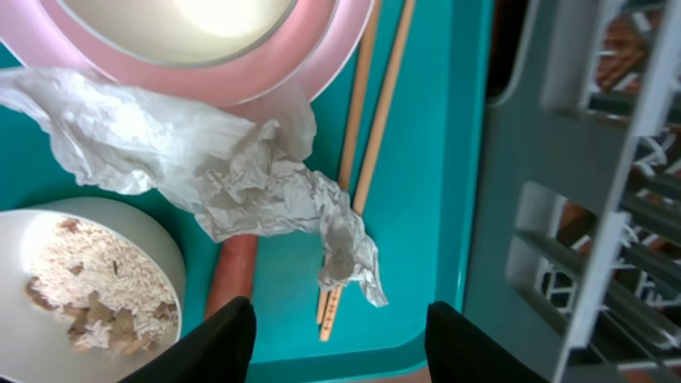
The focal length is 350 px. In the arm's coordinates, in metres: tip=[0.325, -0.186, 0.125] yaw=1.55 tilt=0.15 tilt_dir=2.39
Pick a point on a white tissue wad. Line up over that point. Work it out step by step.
White tissue wad: at (140, 139)
Going straight down, the gripper lands at: (322, 199)
Offset right in the picture ≈ -0.076 m
Offset up in the picture ≈ 0.036 m
Picture right, in the arm's axes = (cos(yaw), sin(yaw)) = (cos(1.55), sin(1.55)) = (0.021, 1.000)
Picture up, in the arm's axes = (-sin(yaw), cos(yaw)) = (-1.000, 0.021)
Move = offset right · picture right + offset up · picture up = -0.076 · (0.021, 1.000) + 0.036 · (-1.000, 0.021) = (-0.038, -0.075) m
New position = tip + move = (0.325, -0.186) + (-0.038, -0.075) = (0.287, -0.261) m
Distance to move = √((-0.038)² + (-0.075)²) = 0.084 m
Lined up already (within 0.02 m)? 0.084 ≥ 0.02, so no
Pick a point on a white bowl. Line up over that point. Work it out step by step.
White bowl: at (38, 360)
Going straight down, the gripper lands at: (322, 199)
Offset right in the picture ≈ -0.169 m
Offset up in the picture ≈ -0.101 m
Picture right, in the arm's axes = (cos(yaw), sin(yaw)) = (cos(1.55), sin(1.55)) = (0.021, 1.000)
Picture up, in the arm's axes = (-sin(yaw), cos(yaw)) = (-1.000, 0.021)
Move = offset right · picture right + offset up · picture up = -0.169 · (0.021, 1.000) + (-0.101) · (-1.000, 0.021) = (0.097, -0.171) m
New position = tip + move = (0.325, -0.186) + (0.097, -0.171) = (0.422, -0.357) m
Distance to move = √(0.097² + (-0.171)²) = 0.197 m
Lined up already (within 0.02 m)? 0.197 ≥ 0.02, so no
